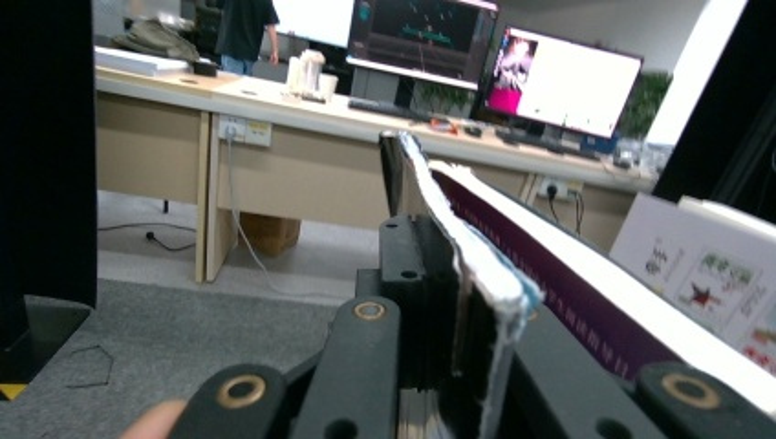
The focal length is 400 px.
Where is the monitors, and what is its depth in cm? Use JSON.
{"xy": [568, 83], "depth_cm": 166.3}
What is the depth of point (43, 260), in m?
1.060
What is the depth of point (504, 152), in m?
1.417
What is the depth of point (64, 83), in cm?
88.6
